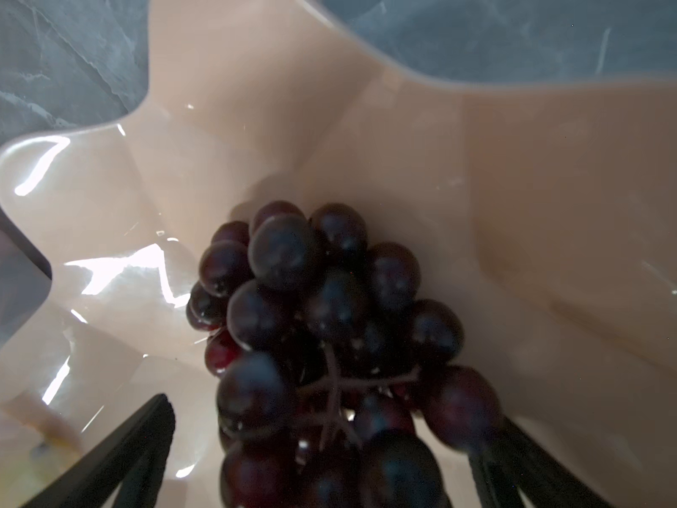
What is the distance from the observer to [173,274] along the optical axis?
0.134 metres

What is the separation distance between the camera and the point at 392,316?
0.278 feet

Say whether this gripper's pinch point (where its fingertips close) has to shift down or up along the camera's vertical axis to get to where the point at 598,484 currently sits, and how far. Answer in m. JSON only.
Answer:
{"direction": "down", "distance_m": 0.026}

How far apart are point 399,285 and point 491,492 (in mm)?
60

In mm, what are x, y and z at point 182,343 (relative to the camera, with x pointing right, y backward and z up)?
(-83, -148, -45)

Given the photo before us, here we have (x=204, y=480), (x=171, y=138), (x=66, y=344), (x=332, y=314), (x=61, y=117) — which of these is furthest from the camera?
(x=61, y=117)

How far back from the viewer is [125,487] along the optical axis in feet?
0.252

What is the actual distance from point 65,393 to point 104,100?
15.4cm

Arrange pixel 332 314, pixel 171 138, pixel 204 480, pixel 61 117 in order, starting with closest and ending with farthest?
pixel 332 314 < pixel 171 138 < pixel 204 480 < pixel 61 117

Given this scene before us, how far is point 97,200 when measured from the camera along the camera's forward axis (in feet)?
0.346

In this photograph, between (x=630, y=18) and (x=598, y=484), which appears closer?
(x=630, y=18)

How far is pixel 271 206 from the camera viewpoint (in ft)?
0.281

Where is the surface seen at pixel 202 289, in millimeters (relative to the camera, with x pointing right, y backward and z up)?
(-49, -98, -12)

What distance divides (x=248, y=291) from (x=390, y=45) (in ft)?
0.308

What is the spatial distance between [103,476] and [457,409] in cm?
8.4

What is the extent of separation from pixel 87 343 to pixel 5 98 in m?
0.208

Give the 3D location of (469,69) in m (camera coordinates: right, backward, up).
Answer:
(0.044, -0.099, 0.059)

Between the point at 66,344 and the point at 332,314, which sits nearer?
the point at 332,314

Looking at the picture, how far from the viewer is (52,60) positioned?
6.73 inches

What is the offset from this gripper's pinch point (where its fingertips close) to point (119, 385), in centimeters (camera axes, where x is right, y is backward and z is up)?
(-10.7, -4.7, -1.6)

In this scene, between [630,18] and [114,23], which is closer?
[630,18]

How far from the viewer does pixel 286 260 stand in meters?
0.071

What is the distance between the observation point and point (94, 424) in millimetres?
138

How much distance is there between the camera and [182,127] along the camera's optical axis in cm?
9.8

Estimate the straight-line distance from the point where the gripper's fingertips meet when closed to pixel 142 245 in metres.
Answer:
0.102

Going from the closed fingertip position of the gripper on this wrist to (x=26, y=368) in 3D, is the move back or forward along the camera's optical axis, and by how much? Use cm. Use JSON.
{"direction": "forward", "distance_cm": 2.7}

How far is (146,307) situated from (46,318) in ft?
0.134
